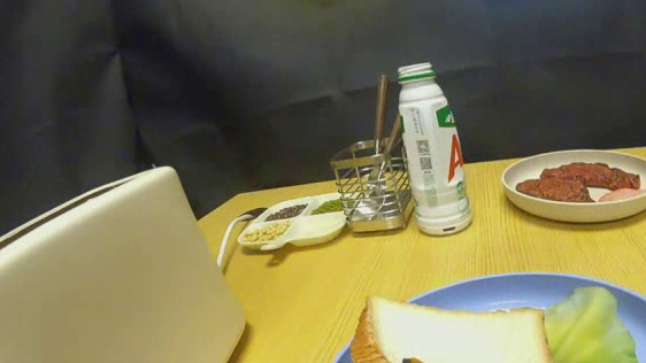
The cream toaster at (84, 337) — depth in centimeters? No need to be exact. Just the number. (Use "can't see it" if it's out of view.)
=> 14
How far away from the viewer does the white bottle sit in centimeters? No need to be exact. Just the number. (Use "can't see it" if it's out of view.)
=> 37
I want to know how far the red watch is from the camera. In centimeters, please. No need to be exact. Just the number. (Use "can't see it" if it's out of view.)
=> can't see it
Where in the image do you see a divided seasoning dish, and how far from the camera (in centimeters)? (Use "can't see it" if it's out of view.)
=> (293, 228), 49 centimetres
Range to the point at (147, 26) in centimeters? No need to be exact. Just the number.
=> 80
